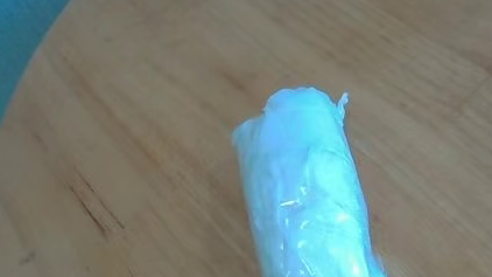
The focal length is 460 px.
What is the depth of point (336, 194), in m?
0.17
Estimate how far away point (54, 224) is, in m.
0.23
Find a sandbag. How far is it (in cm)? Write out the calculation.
Position in the image: (315, 250)
Opposite edges: (261, 269), (371, 245)
Apparent span = sqrt((371 - 261)**2 + (269 - 245)**2) = 113 px
Real span ~ 4.1 cm
Distance from the camera = focal length * real span / apparent span = 460 * 4.1 / 113 = 16.7 cm
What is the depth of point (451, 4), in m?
0.25
